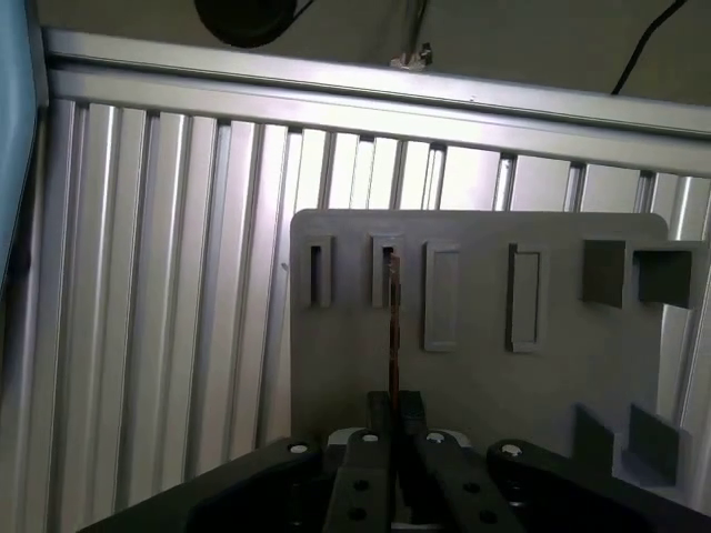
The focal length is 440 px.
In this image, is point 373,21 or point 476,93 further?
point 373,21

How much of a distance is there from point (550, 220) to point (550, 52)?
0.991 m

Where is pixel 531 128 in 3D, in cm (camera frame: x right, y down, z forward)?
(9.8, -8.0, 24.3)

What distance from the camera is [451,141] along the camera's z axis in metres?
0.241

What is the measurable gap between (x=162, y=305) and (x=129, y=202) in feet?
0.199

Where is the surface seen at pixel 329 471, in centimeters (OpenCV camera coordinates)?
(-0.7, 5.1, 11.2)

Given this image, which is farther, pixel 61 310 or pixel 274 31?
pixel 274 31

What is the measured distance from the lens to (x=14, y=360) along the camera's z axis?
25.1 cm

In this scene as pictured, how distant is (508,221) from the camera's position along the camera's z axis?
0.236 meters

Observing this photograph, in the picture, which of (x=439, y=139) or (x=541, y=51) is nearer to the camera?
(x=439, y=139)

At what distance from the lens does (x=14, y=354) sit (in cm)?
25.1

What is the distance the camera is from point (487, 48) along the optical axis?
40.38 inches

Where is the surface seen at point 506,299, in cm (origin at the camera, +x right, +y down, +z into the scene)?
(8.2, 1.5, 24.0)

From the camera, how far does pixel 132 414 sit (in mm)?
254

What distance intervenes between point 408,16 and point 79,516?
1.100 meters

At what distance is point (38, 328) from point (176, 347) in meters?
0.080

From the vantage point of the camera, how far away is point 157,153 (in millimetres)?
244

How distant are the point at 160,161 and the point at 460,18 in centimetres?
100.9

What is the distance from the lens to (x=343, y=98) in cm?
24.2

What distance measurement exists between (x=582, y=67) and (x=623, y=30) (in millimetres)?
126

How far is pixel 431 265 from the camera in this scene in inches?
9.13
